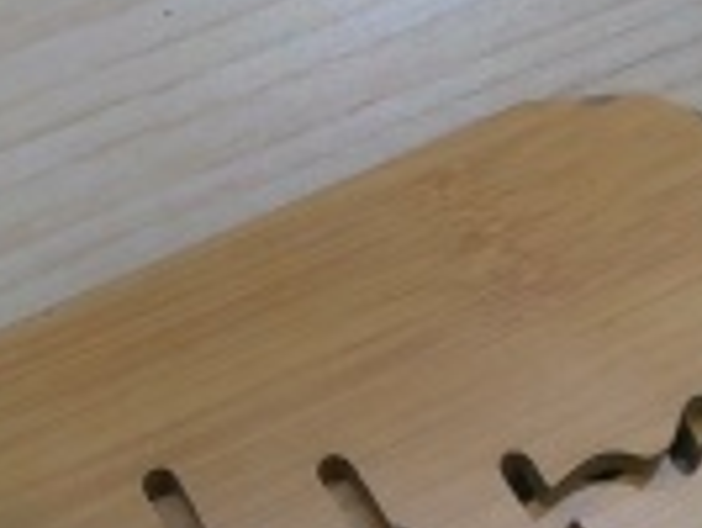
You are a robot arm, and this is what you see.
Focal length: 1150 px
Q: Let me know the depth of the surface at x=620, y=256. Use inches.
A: Looks like 4.8 in.
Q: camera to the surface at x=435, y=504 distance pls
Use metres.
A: I'd say 0.104 m.
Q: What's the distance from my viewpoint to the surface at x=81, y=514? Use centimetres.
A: I'd estimate 10.2 cm.
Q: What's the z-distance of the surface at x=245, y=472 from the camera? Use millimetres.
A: It's roughly 105 mm from the lens.
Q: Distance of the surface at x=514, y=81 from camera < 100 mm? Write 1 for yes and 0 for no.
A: 0
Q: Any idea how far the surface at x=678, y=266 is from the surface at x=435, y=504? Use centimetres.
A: It comes to 3.8 cm.
